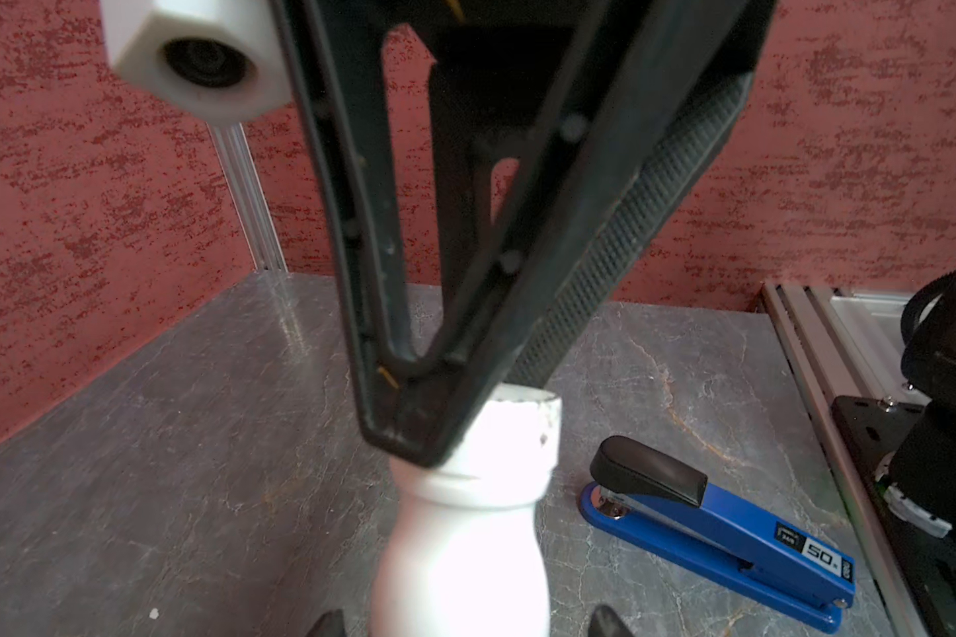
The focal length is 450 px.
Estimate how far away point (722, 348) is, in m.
0.46
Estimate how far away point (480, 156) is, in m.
0.10
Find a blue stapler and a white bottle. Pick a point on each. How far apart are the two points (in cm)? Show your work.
Blue stapler: at (650, 501), depth ~ 27.8 cm
White bottle: at (460, 597), depth ~ 7.1 cm
Difference across the image ~ 12.2 cm
Depth difference = 27.8 - 7.1 = 20.7 cm
Total distance = sqrt(difference across the image**2 + depth difference**2) = sqrt(12.2**2 + 20.7**2) = 24.0 cm
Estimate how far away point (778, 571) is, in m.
0.25
